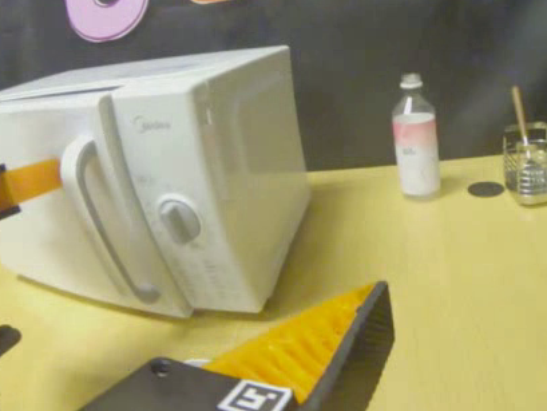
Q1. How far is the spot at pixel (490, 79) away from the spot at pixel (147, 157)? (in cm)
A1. 53.0 cm

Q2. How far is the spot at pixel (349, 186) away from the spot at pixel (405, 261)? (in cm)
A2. 24.1 cm

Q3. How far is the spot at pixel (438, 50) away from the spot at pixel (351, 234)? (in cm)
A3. 34.8 cm

